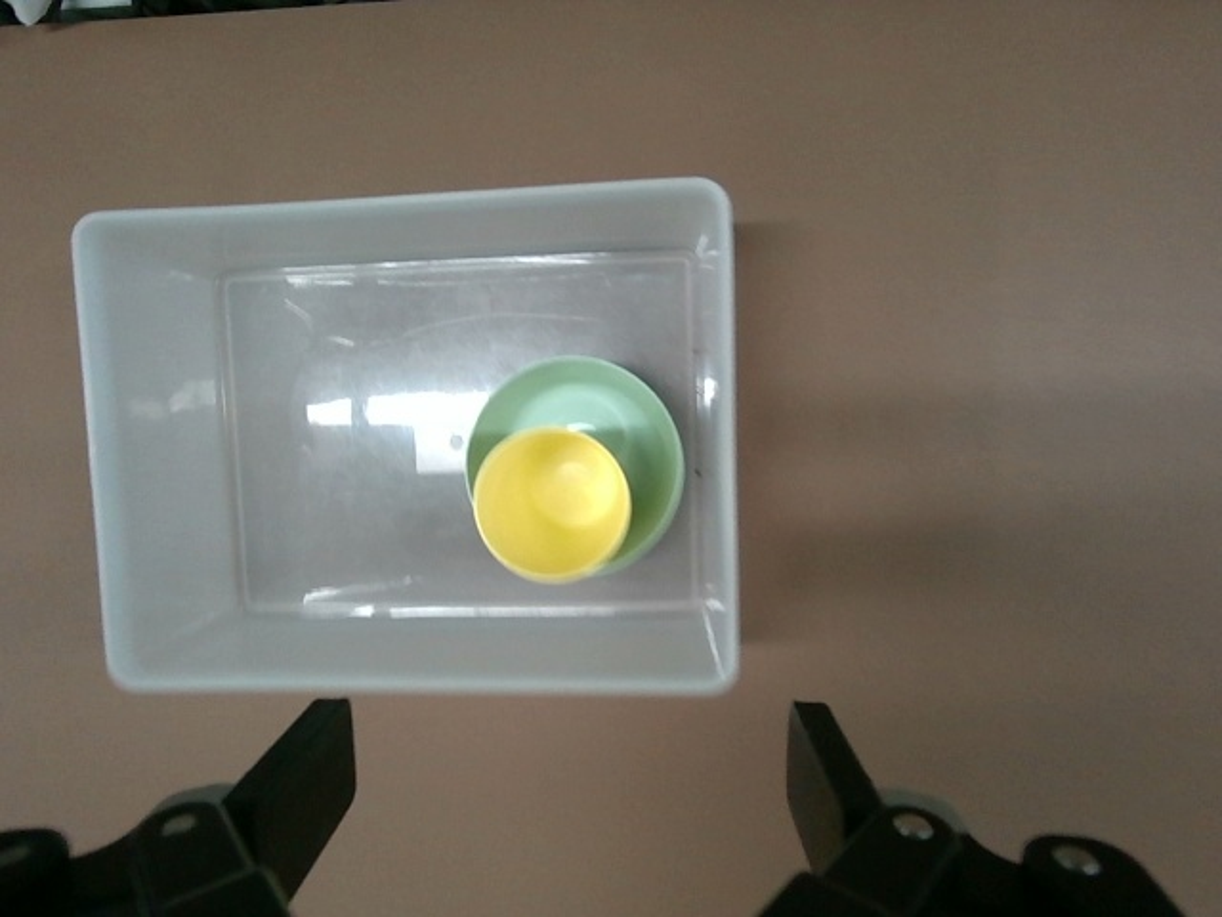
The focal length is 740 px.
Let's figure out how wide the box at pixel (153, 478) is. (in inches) 12.7 in
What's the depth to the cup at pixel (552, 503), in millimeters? 388 mm
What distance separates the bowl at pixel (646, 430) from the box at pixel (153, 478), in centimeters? 27.3 cm
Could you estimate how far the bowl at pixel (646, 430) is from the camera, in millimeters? 412 mm
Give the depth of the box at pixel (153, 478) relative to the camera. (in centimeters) 40.5 cm
